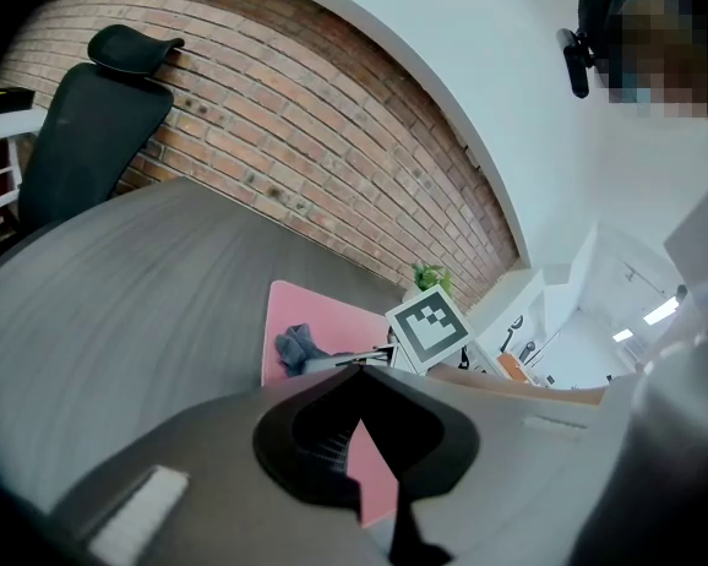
Give the 3D distance separating the cloth at (293, 348) and pixel (299, 369). 1.0 inches
Need to know if pixel (344, 314) is further from the camera than the cloth at (293, 348). Reply YES or NO. YES
Need the farther of pixel (228, 317) and the brick wall at (309, 130) from the camera. the brick wall at (309, 130)
How far does the camera sit from pixel (225, 387)? 6.5 inches
Pixel (353, 150) is how far from the camera? 21.1 inches
Can you tell me whether pixel (310, 282) or pixel (299, 369) is closer to the camera? pixel (299, 369)
Now find how far pixel (353, 150) is from the brick wall at (309, 130). 6.2 inches
